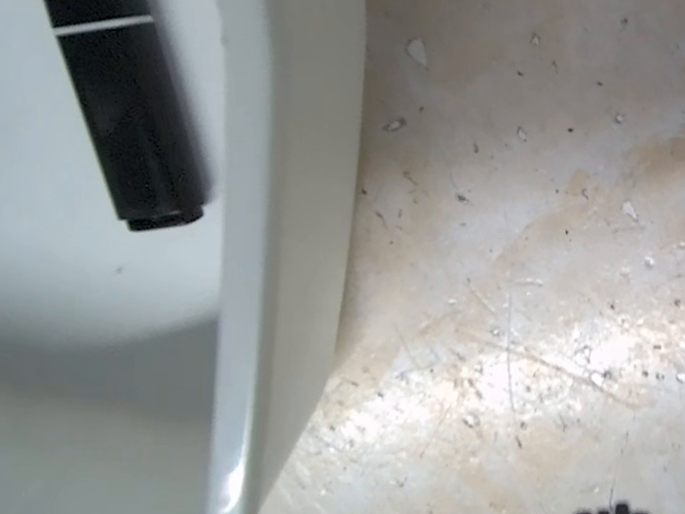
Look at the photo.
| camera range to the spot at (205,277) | 0.176 meters |
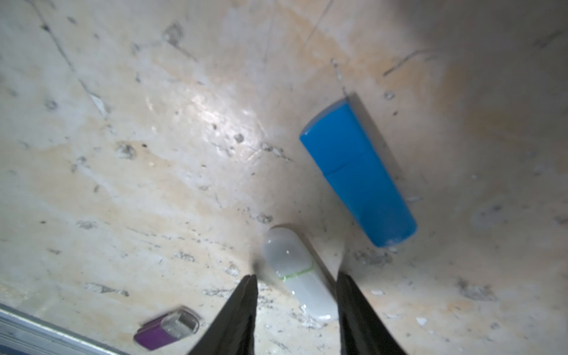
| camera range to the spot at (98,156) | 0.074 meters |
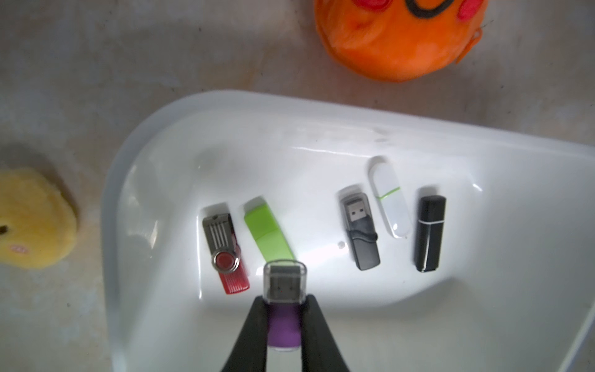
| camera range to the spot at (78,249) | 0.141 meters |
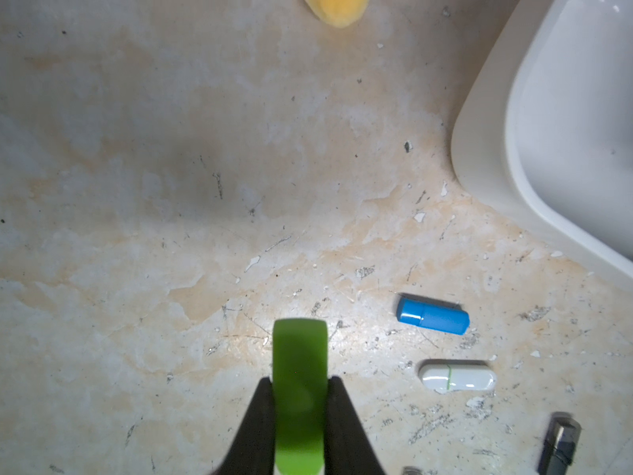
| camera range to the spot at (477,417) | 0.218 meters |
